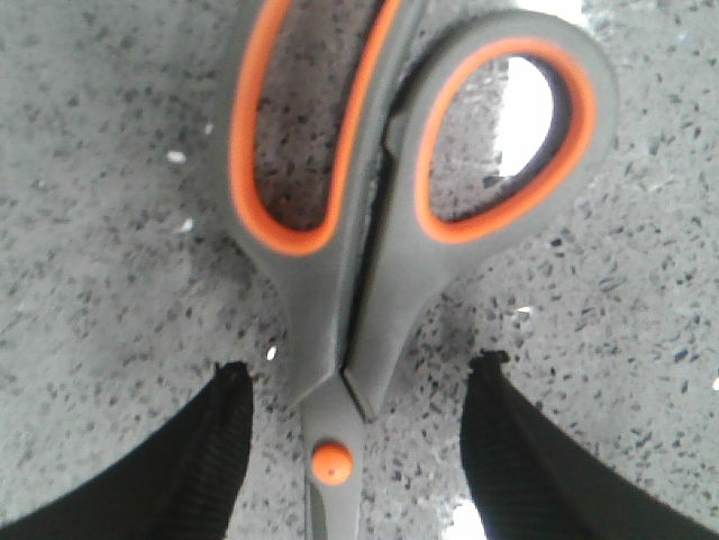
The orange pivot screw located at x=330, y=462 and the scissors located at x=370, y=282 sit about two inches from each other.
